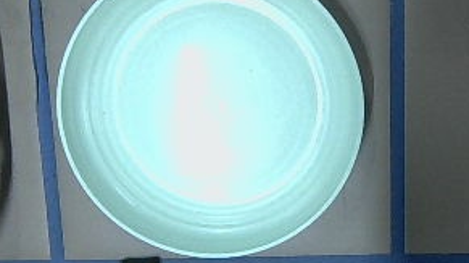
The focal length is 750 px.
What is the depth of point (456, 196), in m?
0.517
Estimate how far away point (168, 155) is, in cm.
50.6
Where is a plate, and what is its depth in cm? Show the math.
Position in the image: (213, 99)
Endpoints: (103, 212), (314, 1)
Apparent size = √((314 - 103)² + (212 - 1)²) = 298 px
Real size ≈ 19.7 cm
Depth = focal length · real size / apparent size = 750 · 19.7 / 298 = 49.6 cm
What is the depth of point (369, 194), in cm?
51.7
